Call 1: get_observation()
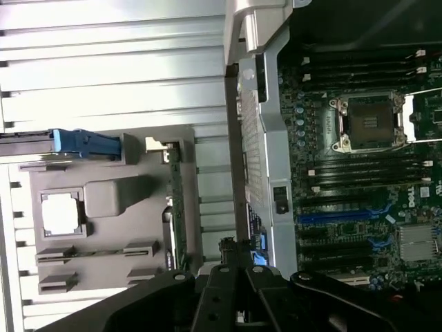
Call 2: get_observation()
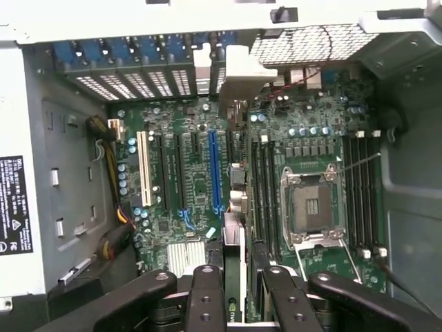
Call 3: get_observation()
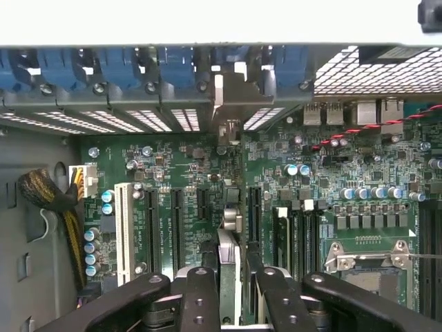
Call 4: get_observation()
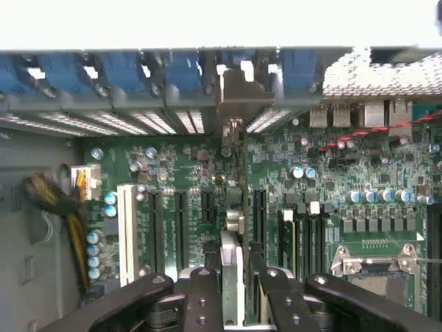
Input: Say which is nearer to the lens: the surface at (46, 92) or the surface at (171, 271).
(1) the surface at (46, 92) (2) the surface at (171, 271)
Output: (1)
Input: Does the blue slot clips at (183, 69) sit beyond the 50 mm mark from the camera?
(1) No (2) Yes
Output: (2)
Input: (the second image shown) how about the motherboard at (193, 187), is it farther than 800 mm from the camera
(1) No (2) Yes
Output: (1)
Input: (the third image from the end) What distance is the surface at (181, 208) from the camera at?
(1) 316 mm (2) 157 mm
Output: (1)
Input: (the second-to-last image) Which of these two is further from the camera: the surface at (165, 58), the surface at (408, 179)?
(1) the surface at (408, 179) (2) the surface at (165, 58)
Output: (1)
